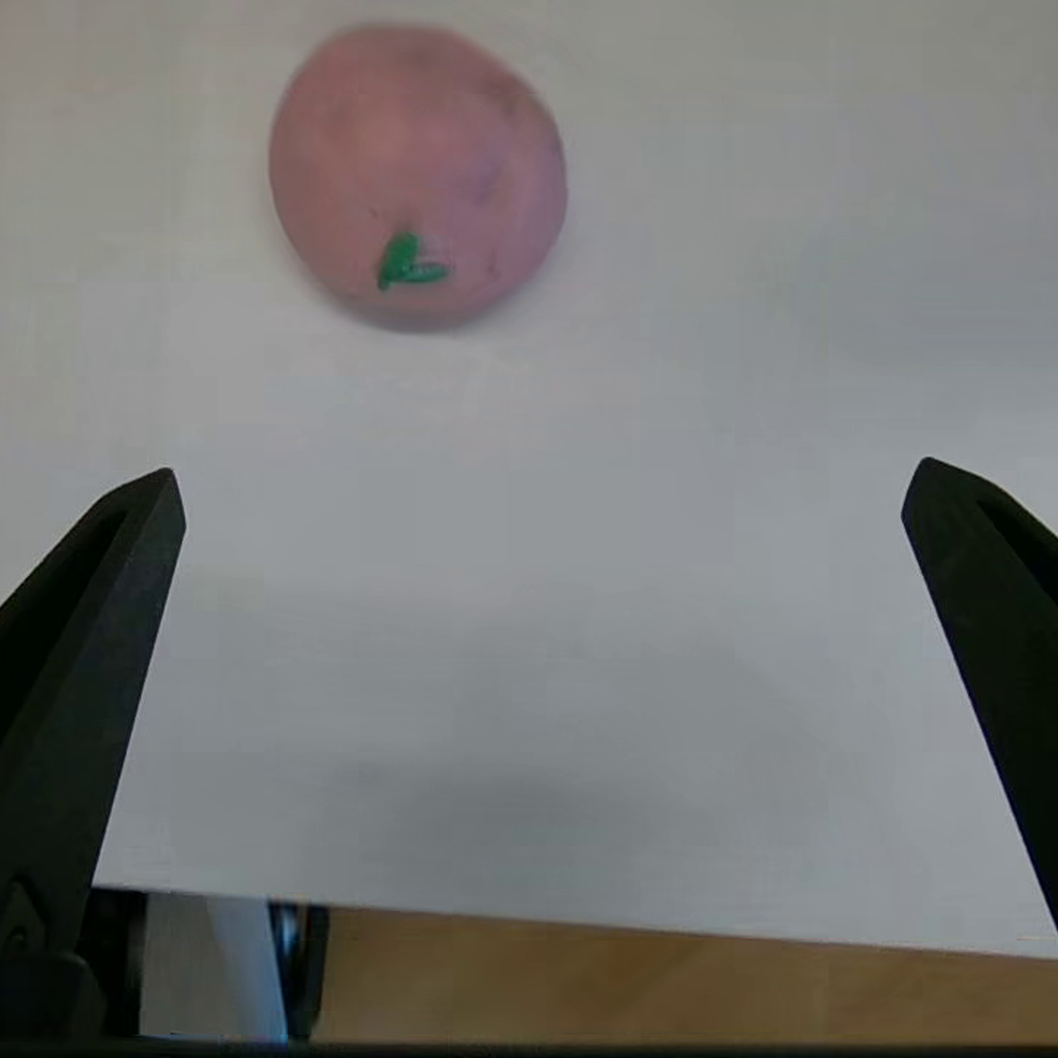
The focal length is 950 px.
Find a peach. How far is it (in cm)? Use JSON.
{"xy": [416, 178], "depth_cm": 23.0}
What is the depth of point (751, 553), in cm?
28.7
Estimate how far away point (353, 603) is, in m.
0.277
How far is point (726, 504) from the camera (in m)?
0.285
